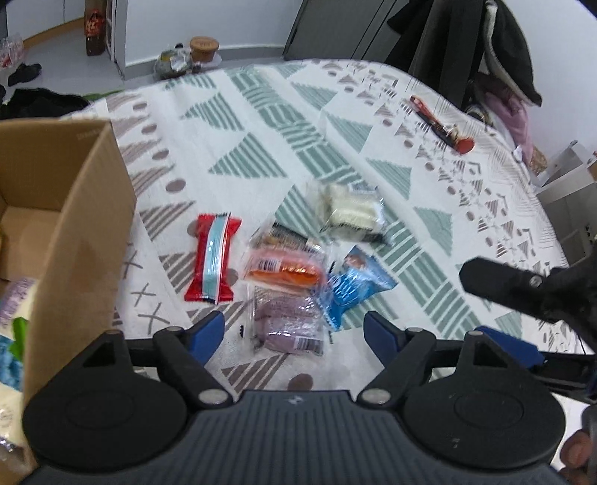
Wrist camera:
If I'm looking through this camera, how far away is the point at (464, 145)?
0.40 metres

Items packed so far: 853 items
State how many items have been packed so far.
853 items

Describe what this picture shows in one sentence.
A black gripper with blue pads reaches over a few wrapped snacks on a patterned tablecloth, with an open cardboard box on the left.

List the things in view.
Wrapped snacks, cardboard box, patterned tablecloth, black gripper

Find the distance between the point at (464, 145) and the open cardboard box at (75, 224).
0.53 metres

